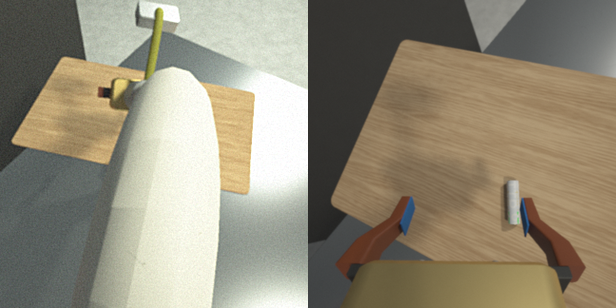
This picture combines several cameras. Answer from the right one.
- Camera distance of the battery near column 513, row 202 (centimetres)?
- That's 22.8 centimetres.
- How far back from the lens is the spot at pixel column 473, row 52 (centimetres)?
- Roughly 30.2 centimetres from the viewpoint.
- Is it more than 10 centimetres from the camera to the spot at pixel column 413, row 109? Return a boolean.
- True
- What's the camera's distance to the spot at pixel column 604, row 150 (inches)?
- Close to 8.6 inches.
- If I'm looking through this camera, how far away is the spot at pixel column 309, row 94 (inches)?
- About 19.8 inches.
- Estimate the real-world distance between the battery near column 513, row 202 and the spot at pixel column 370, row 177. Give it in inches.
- The distance is about 8.5 inches.
